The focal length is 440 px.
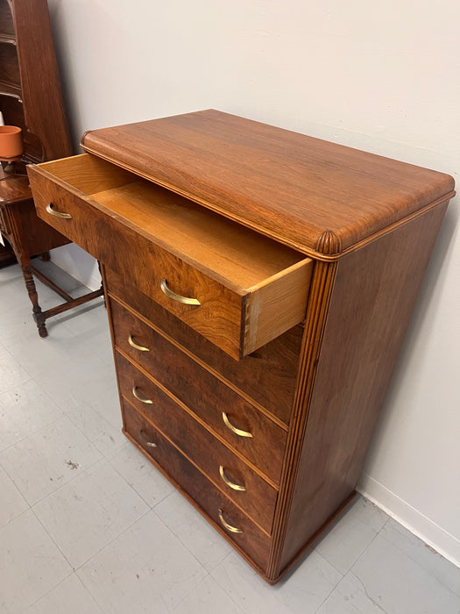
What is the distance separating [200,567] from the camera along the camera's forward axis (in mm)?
1214

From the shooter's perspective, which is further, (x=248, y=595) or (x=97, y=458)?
(x=97, y=458)

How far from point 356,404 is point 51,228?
1.43 meters

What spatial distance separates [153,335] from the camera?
1084mm

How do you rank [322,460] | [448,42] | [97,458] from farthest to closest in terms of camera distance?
[97,458] → [322,460] → [448,42]

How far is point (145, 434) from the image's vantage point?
1394mm

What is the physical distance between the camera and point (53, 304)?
2.16m

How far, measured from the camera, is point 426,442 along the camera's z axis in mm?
1191

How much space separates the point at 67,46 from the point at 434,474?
1.82m

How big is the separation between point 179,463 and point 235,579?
0.33 metres

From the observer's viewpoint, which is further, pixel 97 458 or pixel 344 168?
pixel 97 458

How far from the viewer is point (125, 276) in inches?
31.3

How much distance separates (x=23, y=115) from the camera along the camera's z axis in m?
1.79

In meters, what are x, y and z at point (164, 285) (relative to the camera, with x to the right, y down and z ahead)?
(-0.10, -0.03, 0.69)

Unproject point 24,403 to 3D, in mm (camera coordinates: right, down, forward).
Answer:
(-768, 358, 1657)

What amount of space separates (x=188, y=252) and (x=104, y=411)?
1.04 metres

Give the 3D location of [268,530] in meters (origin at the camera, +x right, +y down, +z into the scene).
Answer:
(0.09, 0.52, 1.04)

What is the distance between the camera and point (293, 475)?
897 mm

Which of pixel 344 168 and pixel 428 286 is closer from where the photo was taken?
pixel 344 168

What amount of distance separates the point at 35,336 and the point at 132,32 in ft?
4.18

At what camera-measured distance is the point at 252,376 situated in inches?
33.6

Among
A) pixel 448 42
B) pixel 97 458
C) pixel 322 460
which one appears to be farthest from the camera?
pixel 97 458

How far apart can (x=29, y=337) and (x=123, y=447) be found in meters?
0.76
